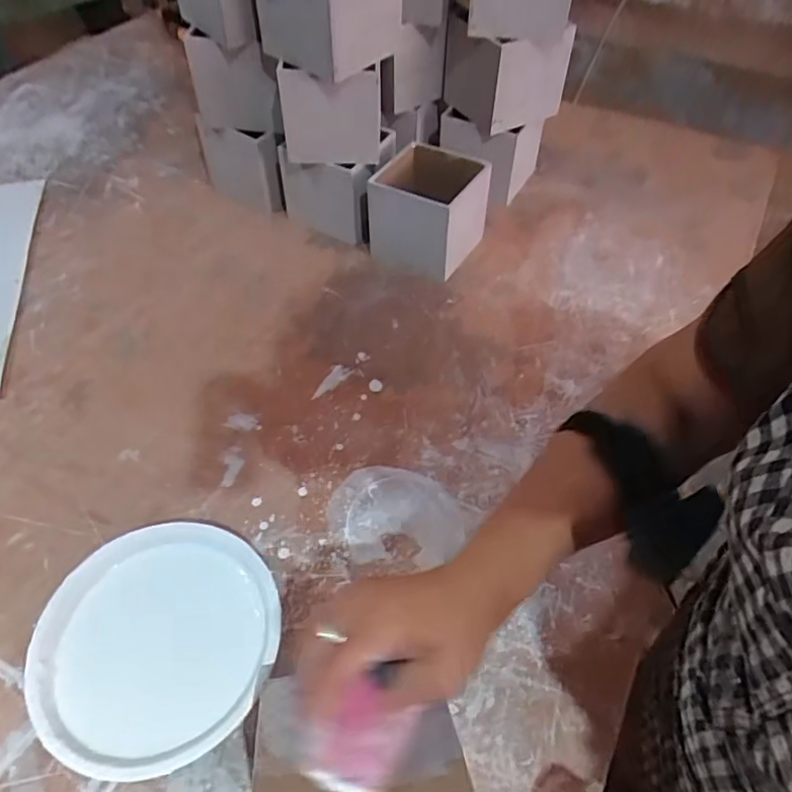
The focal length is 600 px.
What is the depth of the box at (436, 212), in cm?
73.9
